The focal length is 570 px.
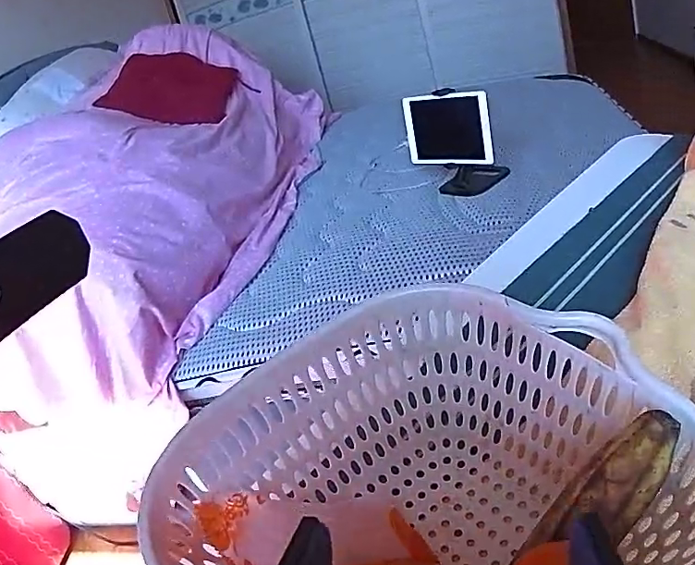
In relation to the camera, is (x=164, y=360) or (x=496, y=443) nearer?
(x=496, y=443)

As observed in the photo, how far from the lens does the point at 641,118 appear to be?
2590 millimetres

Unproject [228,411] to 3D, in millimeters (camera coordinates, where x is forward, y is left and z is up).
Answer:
(211, 46, -48)

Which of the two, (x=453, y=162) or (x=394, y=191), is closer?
(x=453, y=162)

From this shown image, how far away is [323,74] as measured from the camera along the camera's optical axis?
139.33 inches

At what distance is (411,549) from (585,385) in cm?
8.7

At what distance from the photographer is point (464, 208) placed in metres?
1.24

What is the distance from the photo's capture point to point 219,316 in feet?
3.82

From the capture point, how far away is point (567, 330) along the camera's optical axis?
0.664 ft

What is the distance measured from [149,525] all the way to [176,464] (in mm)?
28

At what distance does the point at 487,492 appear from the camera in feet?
0.74

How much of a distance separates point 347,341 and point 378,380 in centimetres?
2.5

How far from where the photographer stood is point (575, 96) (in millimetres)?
1846

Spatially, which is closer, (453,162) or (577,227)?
(577,227)

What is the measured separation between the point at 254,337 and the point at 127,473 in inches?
16.35

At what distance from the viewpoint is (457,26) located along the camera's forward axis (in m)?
3.25

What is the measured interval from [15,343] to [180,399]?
36.8 centimetres

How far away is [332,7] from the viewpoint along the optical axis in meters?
3.32

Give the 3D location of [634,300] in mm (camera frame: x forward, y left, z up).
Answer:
(292, -160, -7)

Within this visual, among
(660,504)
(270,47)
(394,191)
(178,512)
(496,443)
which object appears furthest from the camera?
(270,47)

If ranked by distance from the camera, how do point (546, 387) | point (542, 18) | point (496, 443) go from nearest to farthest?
1. point (546, 387)
2. point (496, 443)
3. point (542, 18)

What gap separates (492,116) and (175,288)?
3.990 ft

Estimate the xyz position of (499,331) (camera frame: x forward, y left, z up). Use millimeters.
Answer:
(221, -61, -19)
